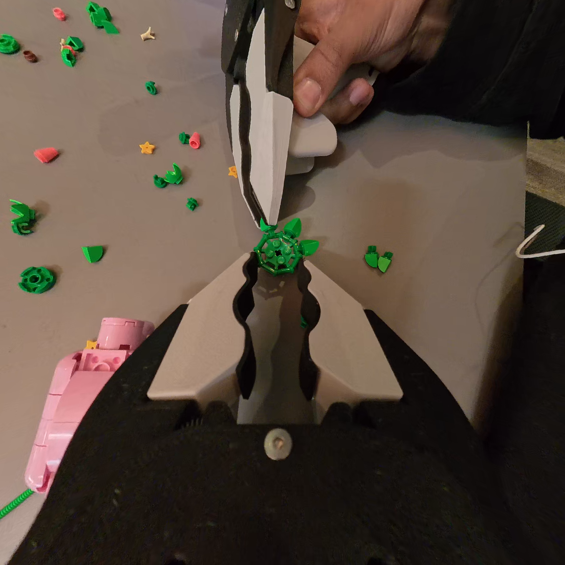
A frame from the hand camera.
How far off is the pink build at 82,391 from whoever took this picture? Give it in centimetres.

It's about 8.6 centimetres away.

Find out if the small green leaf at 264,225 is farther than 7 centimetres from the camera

yes

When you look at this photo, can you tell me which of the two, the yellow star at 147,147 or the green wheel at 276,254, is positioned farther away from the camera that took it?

The more distant is the yellow star.

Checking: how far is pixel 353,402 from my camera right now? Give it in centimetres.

6.4 centimetres, roughly.

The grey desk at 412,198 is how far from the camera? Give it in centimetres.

I'd say 19.5 centimetres.

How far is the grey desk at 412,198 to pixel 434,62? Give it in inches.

Just about 3.5 inches.

